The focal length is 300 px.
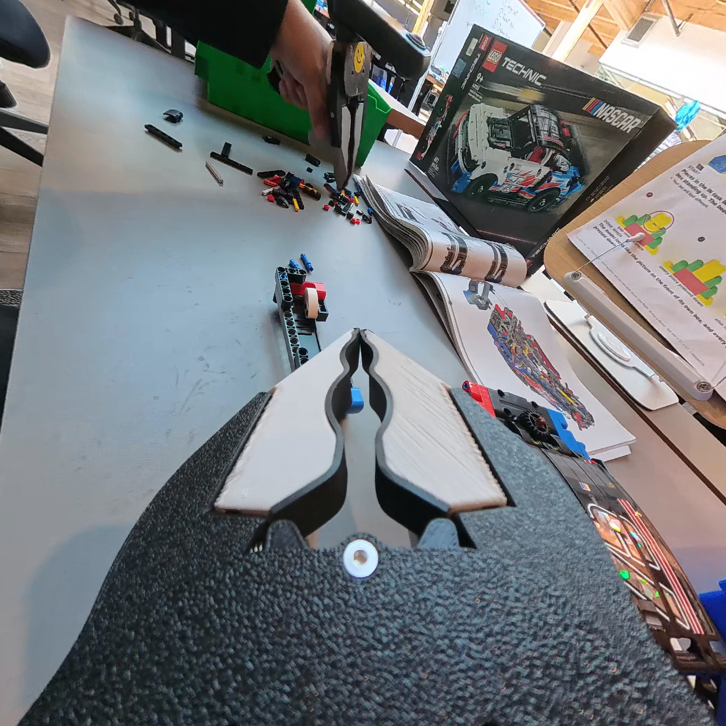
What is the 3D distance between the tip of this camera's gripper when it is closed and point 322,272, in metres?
0.18

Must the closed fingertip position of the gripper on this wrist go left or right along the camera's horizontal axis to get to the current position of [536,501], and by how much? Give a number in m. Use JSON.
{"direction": "right", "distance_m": 0.038}

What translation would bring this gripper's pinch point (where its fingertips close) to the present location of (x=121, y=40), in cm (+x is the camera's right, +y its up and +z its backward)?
(-37.5, 48.8, -32.1)

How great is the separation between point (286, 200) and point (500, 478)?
39.5 cm

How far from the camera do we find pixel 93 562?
118mm

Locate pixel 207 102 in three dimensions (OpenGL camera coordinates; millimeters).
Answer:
(-236, 394, -461)

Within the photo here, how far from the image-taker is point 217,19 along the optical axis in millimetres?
309

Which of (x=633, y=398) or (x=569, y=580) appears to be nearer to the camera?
(x=569, y=580)

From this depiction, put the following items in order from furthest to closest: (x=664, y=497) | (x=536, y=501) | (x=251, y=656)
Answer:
(x=664, y=497)
(x=536, y=501)
(x=251, y=656)

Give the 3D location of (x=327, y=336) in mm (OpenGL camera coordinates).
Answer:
(-30, 22, -252)

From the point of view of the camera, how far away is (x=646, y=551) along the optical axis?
0.14m

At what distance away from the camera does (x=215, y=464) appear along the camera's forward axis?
72 millimetres

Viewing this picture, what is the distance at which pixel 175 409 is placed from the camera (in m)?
0.17

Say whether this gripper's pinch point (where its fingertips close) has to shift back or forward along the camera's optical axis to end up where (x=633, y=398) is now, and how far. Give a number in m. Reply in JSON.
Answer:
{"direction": "forward", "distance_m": 0.279}

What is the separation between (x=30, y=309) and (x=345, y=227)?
0.31 meters

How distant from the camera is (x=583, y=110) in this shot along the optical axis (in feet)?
1.55

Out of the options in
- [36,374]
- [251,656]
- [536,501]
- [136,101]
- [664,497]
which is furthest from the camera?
[136,101]

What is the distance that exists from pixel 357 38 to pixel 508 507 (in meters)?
0.48

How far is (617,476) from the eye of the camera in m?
0.30

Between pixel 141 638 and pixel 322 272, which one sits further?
pixel 322 272

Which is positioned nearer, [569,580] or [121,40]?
[569,580]

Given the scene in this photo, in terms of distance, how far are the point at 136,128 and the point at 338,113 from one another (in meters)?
0.22

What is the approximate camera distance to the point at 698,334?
1.188 ft

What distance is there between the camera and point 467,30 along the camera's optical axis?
2454 millimetres

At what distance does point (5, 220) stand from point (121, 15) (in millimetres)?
2829

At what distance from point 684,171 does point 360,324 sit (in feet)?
1.59

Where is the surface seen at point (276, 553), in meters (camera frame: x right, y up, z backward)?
(-0.015, -0.033, -0.052)
